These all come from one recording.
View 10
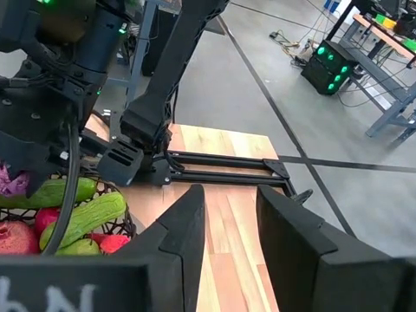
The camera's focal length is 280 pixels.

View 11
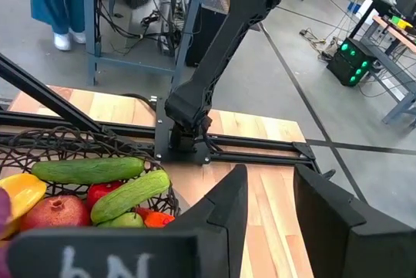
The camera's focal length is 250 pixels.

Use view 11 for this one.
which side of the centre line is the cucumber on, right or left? left
